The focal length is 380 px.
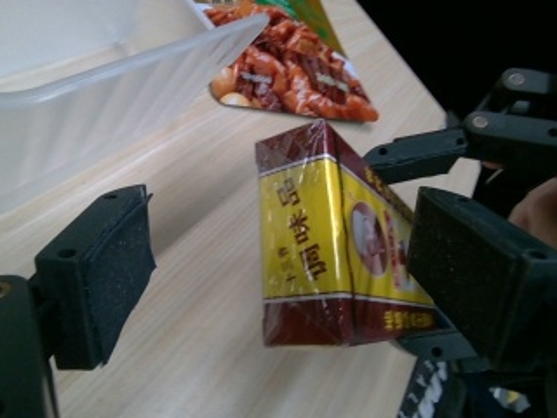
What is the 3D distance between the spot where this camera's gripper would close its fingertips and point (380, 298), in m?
0.037

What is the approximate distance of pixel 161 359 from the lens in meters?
0.158

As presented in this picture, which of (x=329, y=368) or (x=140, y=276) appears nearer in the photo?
(x=140, y=276)

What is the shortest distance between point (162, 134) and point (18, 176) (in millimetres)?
98

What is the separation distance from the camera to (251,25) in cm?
13.4

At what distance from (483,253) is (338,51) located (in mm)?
316

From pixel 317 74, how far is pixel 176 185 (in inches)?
6.66

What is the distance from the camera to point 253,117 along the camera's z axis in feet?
0.835

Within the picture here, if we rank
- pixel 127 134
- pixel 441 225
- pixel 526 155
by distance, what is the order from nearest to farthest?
pixel 441 225, pixel 526 155, pixel 127 134

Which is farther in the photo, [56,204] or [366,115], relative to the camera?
[366,115]

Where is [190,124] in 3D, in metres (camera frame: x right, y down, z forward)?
(-0.052, -0.050, 0.220)

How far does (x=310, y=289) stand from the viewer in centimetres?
9.5

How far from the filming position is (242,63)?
25.9cm

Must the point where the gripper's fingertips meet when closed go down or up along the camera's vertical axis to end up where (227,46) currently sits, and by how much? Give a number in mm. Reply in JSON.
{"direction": "up", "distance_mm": 61}

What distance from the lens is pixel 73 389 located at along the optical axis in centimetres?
13.6

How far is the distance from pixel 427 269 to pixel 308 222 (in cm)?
3.3

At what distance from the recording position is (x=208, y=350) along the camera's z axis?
17.3 centimetres

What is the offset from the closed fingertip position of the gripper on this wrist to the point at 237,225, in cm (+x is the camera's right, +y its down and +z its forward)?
(-2.6, 0.7, 9.9)

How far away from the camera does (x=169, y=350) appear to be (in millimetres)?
162

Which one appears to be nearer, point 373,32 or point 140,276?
point 140,276

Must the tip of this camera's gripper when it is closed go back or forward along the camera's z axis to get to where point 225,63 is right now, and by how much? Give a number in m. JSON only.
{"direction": "forward", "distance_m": 0.050}

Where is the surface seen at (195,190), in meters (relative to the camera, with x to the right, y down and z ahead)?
(-0.045, -0.010, 0.203)

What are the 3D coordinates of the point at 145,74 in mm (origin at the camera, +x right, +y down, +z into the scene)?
(-38, -38, 104)

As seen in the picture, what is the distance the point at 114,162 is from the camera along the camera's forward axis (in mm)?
181

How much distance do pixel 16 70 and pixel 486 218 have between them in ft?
0.660

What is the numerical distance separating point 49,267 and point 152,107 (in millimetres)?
94

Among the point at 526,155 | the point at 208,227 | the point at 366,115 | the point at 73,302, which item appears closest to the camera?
the point at 73,302
